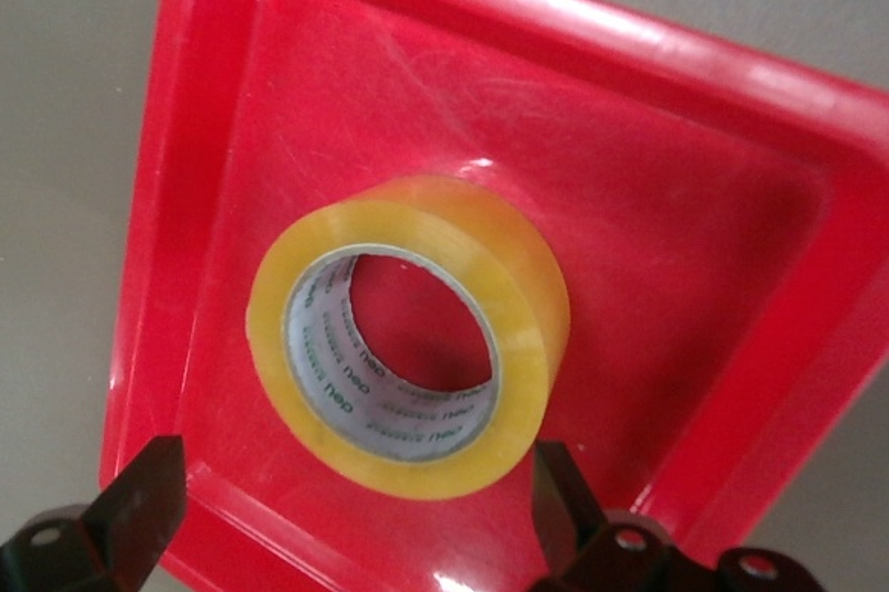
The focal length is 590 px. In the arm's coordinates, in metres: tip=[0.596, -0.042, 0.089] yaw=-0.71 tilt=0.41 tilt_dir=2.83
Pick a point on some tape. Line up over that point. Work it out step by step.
Tape: at (408, 356)
Where the gripper would land: (458, 326)
Offset right in the picture ≈ -0.023 m
Offset up in the picture ≈ -0.018 m
Picture right, in the arm's axes = (cos(yaw), sin(yaw)) = (cos(-0.71), sin(-0.71)) = (0.758, -0.652)
Picture up, in the arm's axes = (-sin(yaw), cos(yaw)) = (0.652, 0.758)
Move = offset right × picture right + offset up × picture up = -0.023 × (0.758, -0.652) + (-0.018) × (0.652, 0.758) = (-0.029, 0.001) m
New position = tip + move = (0.596, -0.042) + (-0.029, 0.001) = (0.567, -0.041) m
Distance to move = √((-0.029)² + 0.001²) = 0.029 m
Already lined up (within 0.02 m)? 0.029 ≥ 0.02, so no
